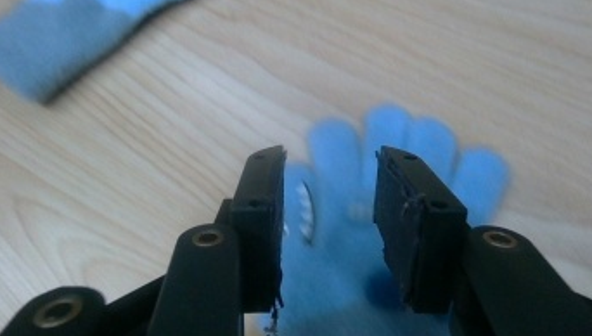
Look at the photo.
[request] Is the glove located at (431,148) less than 80 mm from the camera? Write 1 for yes and 0 for no.
[reply] 0
[request] Tell me the distance from the viewpoint to the surface at (324,288).
[reply] Approximately 127 mm.
[request] Estimate depth: the surface at (343,286).
[reply] It's about 126 mm away.
[request] How far does the surface at (565,97) lie from the point of view of this shot?
[reply] Close to 161 mm.
[request] From this vantage point, how far off is the surface at (444,125)?
[reply] Maybe 152 mm.
[request] How far is the surface at (343,122) from me, looking through this camera?
[reply] 161 mm.
